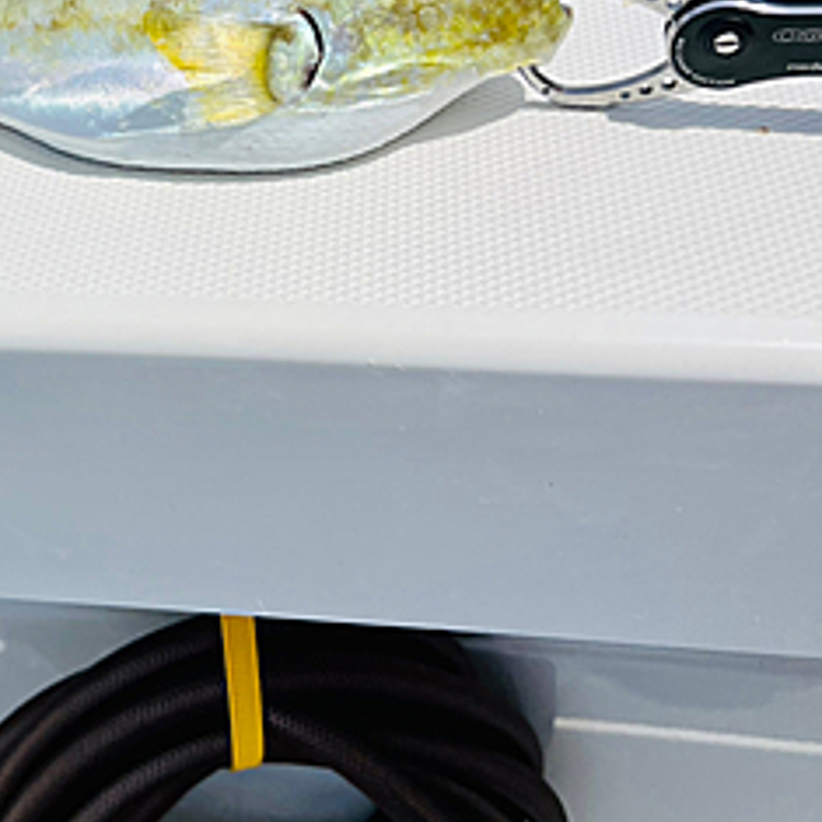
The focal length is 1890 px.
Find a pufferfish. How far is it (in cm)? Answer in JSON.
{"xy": [166, 36], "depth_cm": 52.9}
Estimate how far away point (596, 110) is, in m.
0.555
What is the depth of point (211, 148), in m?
0.534
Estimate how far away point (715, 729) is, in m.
0.649
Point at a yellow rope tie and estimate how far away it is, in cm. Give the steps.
Position in the image: (243, 690)
Endpoints: (239, 617), (250, 764)
Span in pixels = √((250 − 239)² + (764 − 617)²) = 147 px
Physical span ≈ 4.7 cm
Depth = focal length × physical span ÷ span in pixels = 1890 × 4.7 ÷ 147 = 60.4 cm
